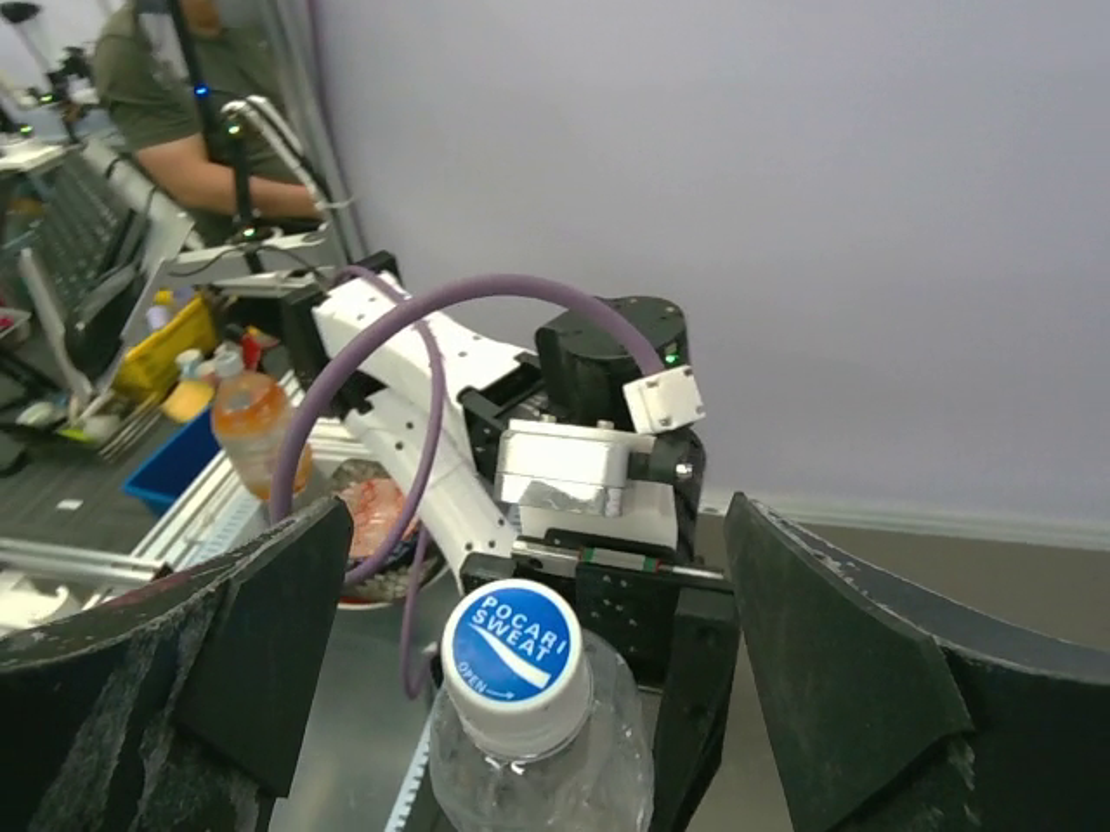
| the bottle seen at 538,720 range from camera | 134 millimeters |
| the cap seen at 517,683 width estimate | 27 millimeters |
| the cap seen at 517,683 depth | 133 millimeters |
